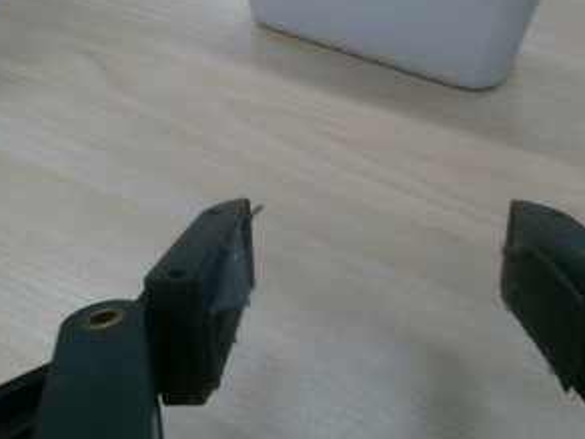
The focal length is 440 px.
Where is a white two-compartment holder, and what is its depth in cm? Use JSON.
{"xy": [431, 15], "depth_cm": 19.6}
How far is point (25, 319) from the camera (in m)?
0.124
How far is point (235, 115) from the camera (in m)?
0.191
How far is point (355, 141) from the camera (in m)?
0.184
